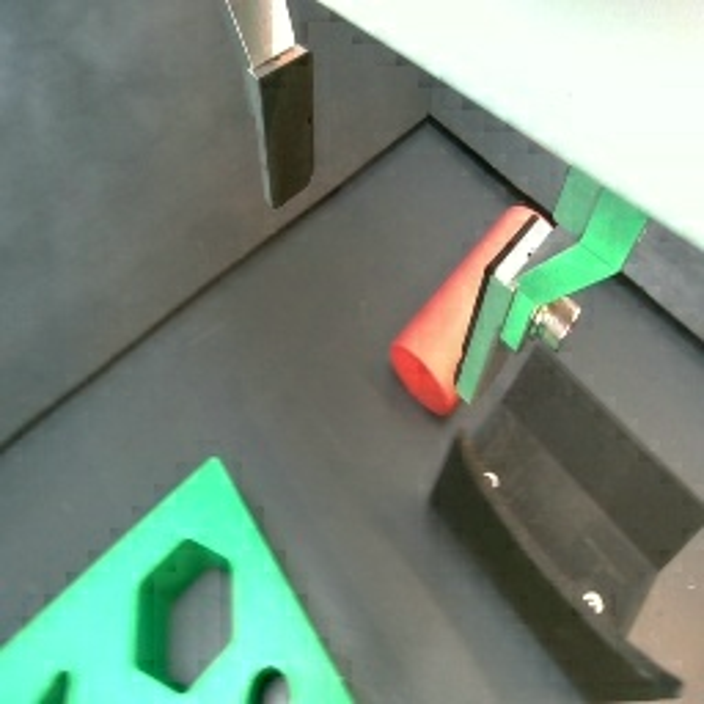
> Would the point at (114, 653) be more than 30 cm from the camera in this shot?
No.
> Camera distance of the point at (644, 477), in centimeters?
The camera sees the point at (644, 477) at a depth of 25.9 cm.
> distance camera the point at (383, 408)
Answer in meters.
Relative to the camera, the point at (383, 408) sits at a depth of 0.311 m.
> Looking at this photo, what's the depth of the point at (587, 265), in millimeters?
The distance from the camera to the point at (587, 265) is 96 mm.
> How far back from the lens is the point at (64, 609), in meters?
The z-distance from the camera to the point at (64, 609) is 0.207 m.
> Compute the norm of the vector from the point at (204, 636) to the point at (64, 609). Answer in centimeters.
The distance from the point at (204, 636) to the point at (64, 609) is 7.4 cm.
